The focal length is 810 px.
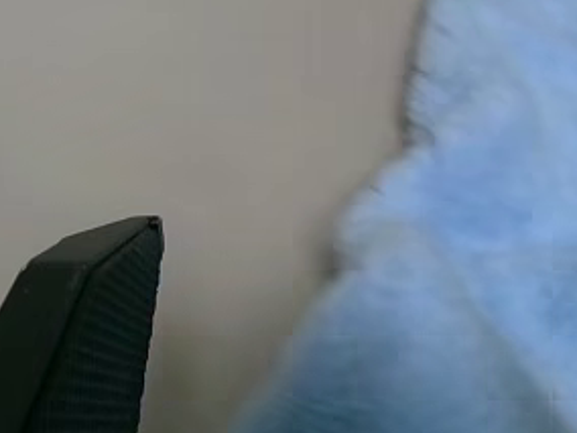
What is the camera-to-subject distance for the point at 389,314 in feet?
0.434

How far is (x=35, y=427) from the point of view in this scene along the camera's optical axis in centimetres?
6.4

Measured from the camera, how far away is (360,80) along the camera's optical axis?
0.724ft

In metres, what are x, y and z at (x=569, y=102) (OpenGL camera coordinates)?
(0.079, 0.032, -0.222)

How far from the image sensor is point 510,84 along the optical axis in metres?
0.218

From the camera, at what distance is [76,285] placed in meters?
0.076

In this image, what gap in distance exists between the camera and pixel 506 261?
0.170 m

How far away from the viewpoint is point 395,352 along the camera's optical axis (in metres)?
0.126

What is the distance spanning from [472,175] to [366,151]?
0.027 metres

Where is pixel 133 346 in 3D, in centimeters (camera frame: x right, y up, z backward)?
(-1.8, -1.5, -9.2)

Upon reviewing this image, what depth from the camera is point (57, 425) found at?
68 millimetres

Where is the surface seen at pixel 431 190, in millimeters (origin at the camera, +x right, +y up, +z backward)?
(32, 6, -181)

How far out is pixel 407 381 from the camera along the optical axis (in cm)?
12.3
